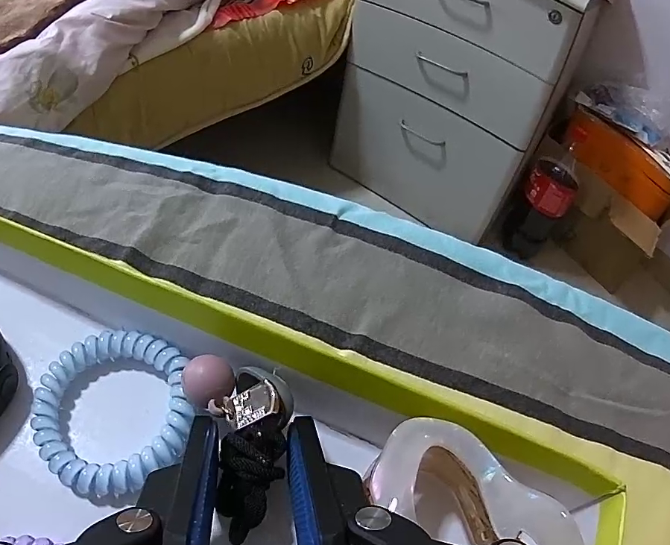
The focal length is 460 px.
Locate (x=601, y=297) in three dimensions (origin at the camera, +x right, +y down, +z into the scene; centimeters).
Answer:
(64.3, 4.1, 96.5)

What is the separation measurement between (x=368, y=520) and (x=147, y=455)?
6.9 cm

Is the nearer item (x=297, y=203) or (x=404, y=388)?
(x=404, y=388)

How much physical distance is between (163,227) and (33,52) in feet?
1.31

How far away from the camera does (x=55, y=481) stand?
4.13 inches

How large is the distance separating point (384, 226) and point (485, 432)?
10.7cm

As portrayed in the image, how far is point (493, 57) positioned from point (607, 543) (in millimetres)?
744

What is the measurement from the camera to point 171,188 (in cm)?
19.2

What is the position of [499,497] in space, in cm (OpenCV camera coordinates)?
(4.4, 5.4, 10.0)

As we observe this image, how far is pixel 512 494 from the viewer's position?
0.10 meters

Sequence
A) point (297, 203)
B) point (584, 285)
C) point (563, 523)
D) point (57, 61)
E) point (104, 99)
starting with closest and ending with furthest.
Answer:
point (563, 523) → point (297, 203) → point (57, 61) → point (104, 99) → point (584, 285)

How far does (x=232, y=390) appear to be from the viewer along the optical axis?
12.1 cm

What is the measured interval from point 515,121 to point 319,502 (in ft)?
2.55

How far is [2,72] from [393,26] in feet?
2.09

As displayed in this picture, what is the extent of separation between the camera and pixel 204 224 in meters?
0.18

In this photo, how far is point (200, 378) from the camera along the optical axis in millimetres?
117

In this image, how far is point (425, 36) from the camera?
72.3 centimetres

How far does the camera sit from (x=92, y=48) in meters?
0.44

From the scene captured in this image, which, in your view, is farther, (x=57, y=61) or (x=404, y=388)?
(x=57, y=61)

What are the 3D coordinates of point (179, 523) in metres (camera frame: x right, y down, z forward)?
(-0.027, 0.046, 0.071)

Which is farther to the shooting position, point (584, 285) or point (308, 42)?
point (584, 285)

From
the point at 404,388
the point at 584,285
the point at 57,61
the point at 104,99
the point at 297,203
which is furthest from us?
the point at 584,285

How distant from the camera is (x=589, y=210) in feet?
2.90
